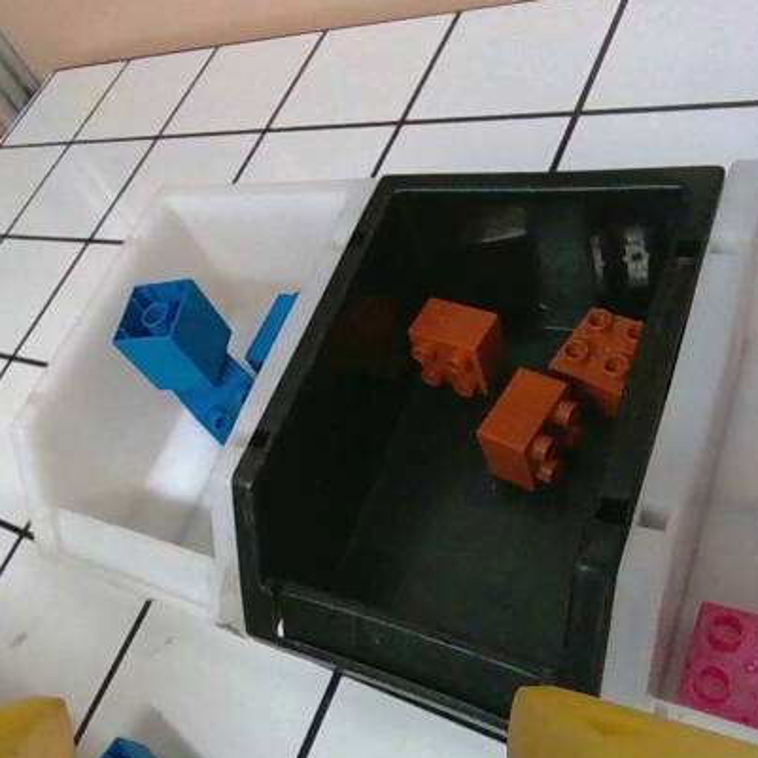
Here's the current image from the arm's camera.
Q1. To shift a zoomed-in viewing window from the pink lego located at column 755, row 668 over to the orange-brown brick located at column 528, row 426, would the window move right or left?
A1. Left

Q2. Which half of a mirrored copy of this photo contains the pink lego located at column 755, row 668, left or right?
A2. Left

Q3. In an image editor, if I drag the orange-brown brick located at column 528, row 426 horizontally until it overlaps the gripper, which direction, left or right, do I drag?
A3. Left

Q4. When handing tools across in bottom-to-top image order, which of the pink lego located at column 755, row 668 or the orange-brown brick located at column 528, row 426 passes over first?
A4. The pink lego

